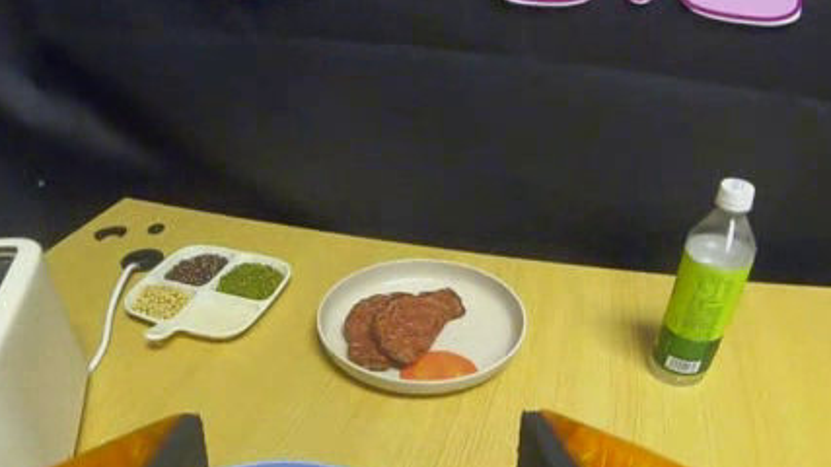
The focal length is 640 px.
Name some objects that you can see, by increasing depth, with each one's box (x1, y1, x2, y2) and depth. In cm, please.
green plastic bottle: [650, 179, 757, 385], 44.4 cm
white round plate: [315, 259, 525, 395], 59.1 cm
white divided tray: [123, 243, 290, 342], 63.4 cm

